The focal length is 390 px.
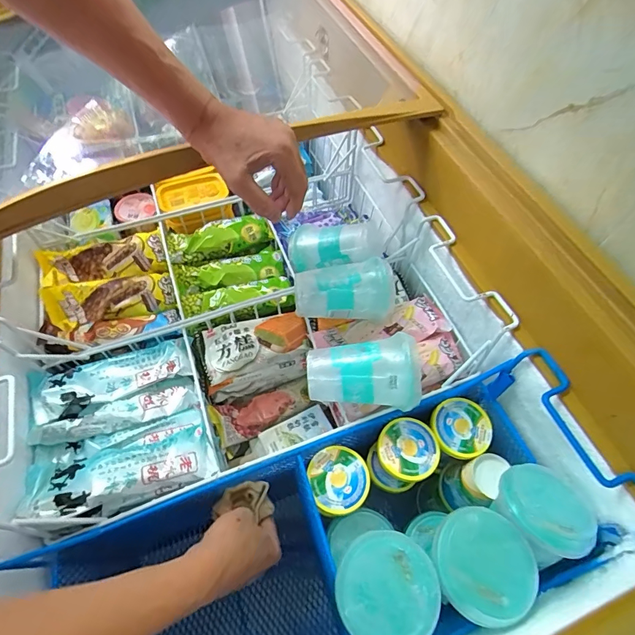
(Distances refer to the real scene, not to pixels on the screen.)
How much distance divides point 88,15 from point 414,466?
538 millimetres

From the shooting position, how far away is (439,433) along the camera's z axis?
49.8cm

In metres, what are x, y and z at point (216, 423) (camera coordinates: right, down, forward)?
(-0.142, 0.148, 0.545)

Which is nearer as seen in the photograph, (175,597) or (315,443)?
(175,597)

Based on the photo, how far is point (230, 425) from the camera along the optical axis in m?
0.55

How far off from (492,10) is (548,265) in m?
0.32

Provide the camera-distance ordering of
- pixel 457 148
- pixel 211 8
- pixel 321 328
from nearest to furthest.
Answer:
pixel 457 148 < pixel 321 328 < pixel 211 8

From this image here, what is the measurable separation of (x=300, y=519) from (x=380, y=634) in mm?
309

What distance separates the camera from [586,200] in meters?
0.42

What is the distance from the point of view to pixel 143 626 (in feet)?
0.96

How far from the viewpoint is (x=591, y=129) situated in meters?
0.39

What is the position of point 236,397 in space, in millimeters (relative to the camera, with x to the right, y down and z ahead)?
(-125, 124, 604)

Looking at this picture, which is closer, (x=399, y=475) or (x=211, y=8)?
(x=399, y=475)

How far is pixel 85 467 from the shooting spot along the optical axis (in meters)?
0.42

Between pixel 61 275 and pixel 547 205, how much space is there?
649 mm

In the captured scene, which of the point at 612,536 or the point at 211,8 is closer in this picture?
the point at 612,536

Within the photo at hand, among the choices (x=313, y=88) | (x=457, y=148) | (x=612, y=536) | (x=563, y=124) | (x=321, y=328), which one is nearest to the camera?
(x=612, y=536)

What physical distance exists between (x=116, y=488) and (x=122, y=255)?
348 millimetres

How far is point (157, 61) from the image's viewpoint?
1.094ft

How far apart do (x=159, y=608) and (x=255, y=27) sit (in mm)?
1080

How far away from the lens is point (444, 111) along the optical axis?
0.50 meters

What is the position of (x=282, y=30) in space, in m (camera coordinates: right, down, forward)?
(-0.073, -0.600, 0.816)

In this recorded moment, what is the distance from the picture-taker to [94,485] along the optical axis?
16.00 inches
